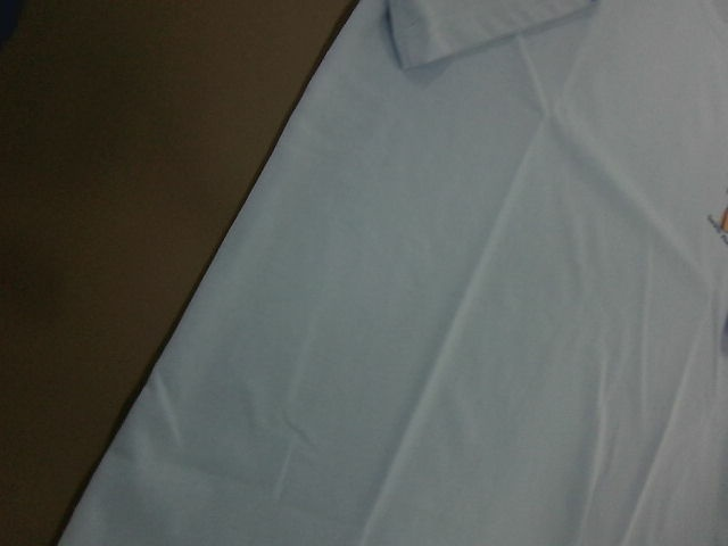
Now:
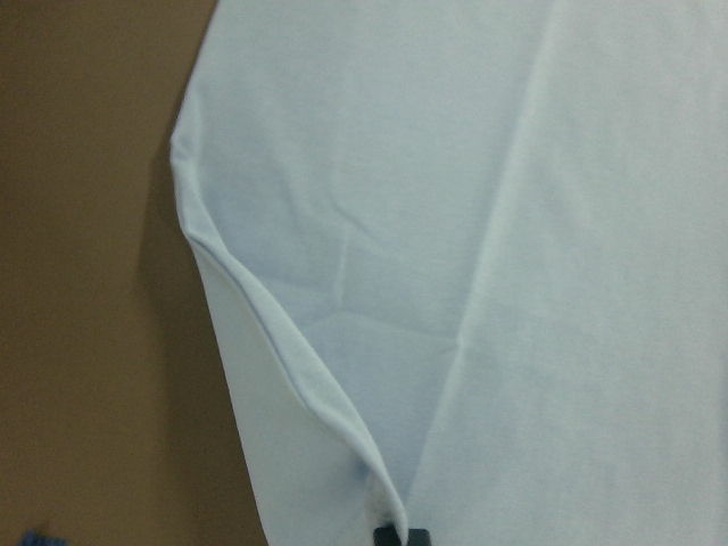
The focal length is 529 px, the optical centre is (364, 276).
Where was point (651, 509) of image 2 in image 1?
out of view
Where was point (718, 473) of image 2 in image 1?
out of view
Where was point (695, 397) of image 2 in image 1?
out of view
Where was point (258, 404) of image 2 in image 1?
out of view
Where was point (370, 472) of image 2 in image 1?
out of view
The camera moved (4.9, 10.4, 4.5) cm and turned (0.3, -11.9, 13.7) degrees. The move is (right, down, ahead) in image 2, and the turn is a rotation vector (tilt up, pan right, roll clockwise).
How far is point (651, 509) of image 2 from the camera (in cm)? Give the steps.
In image 1: out of view, so can't triangulate
Depth by eye ≈ 26.7 cm
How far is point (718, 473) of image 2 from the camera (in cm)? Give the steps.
In image 1: out of view, so can't triangulate
Depth by eye ≈ 27.9 cm
